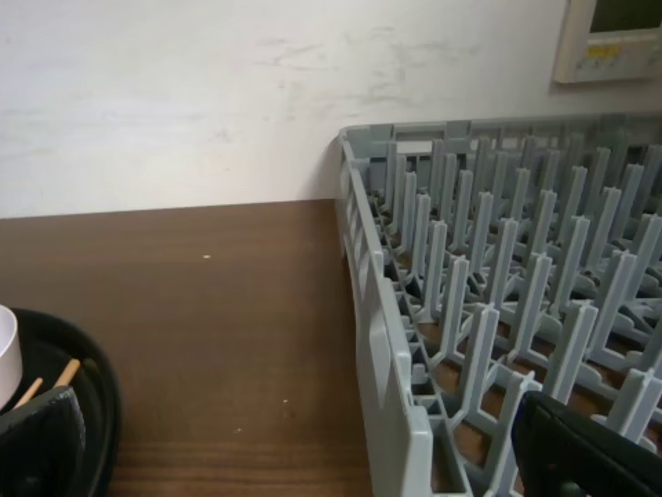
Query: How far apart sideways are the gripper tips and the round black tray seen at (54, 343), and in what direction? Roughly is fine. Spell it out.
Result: left: eighteen centimetres
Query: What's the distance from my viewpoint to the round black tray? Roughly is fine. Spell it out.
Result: thirty-four centimetres
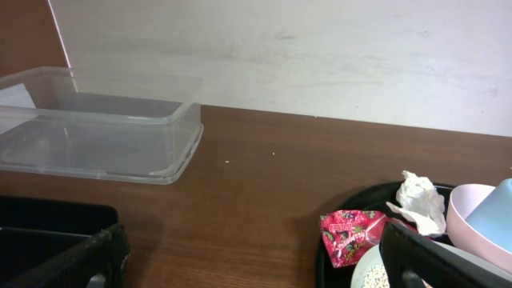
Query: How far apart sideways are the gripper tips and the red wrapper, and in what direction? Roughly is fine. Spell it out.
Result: right: eleven centimetres
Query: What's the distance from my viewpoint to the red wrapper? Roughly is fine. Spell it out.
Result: thirty centimetres
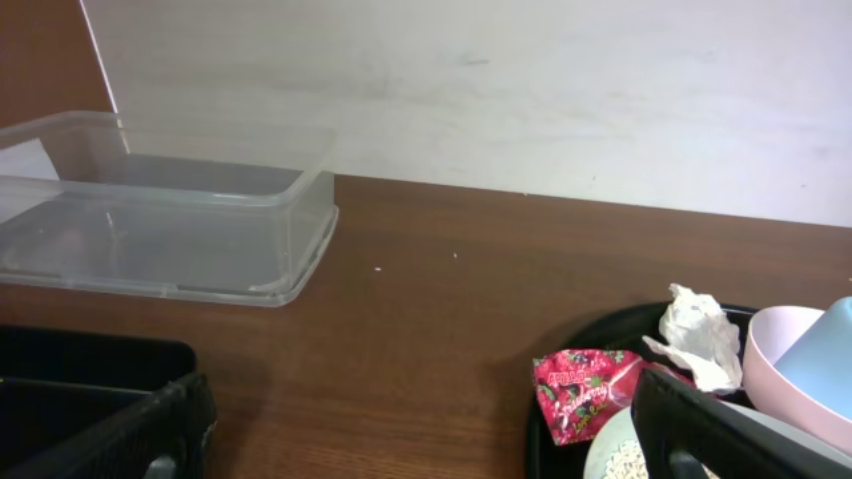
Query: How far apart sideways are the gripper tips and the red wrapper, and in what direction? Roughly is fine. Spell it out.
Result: right: eleven centimetres
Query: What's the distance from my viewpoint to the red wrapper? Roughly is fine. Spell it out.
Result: thirty centimetres
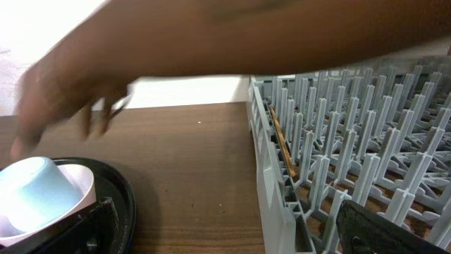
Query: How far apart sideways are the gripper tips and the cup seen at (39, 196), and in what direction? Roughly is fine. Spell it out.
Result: left: twenty-four centimetres
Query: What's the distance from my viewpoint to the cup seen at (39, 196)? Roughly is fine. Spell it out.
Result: twenty-nine centimetres
